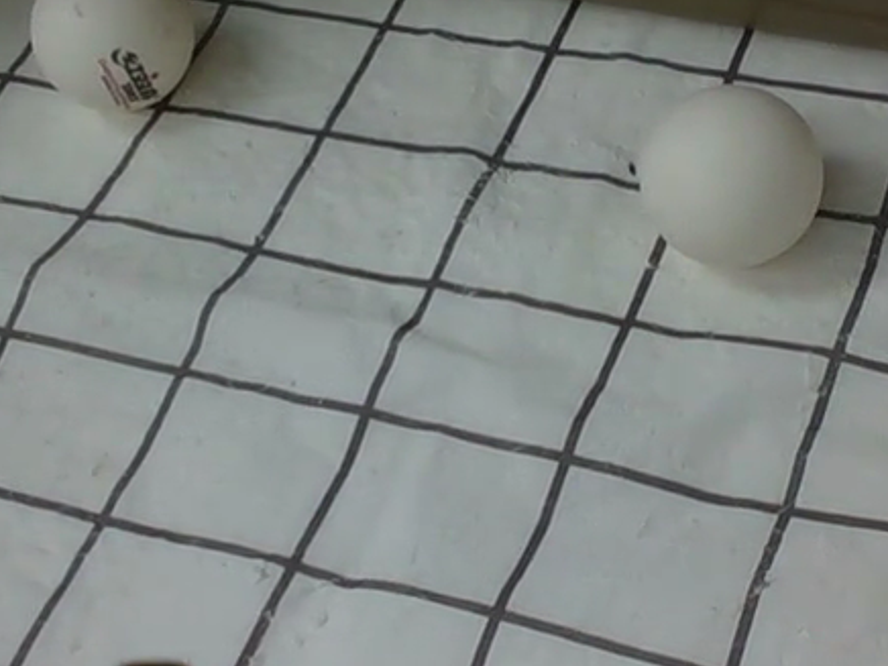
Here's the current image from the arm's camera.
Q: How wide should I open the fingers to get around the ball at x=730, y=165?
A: ~3.9 centimetres
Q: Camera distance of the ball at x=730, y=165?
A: ~39.1 centimetres
